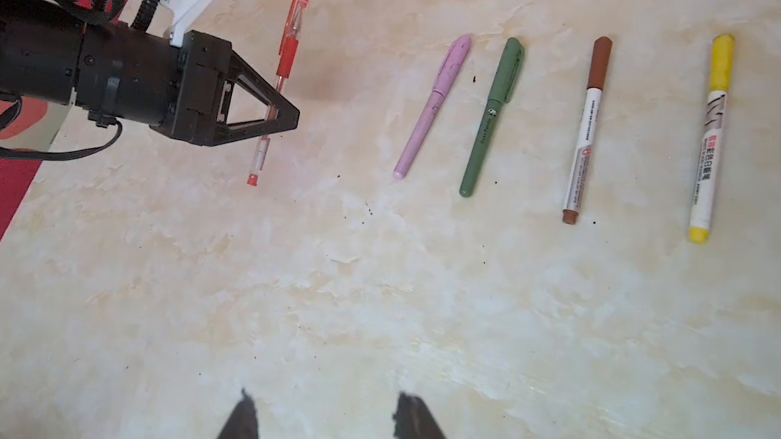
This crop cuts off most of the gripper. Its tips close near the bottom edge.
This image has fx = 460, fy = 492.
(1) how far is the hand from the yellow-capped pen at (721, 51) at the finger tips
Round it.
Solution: 38 cm
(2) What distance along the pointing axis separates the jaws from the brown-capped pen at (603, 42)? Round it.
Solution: 30 cm
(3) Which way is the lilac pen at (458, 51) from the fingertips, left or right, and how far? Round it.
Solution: right: 12 cm
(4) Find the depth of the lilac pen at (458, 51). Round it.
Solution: 41 cm
